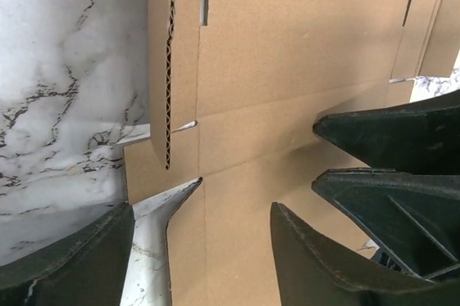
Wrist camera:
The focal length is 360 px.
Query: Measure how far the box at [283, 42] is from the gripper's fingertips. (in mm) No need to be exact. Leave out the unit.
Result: 98
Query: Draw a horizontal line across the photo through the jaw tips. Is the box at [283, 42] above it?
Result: yes
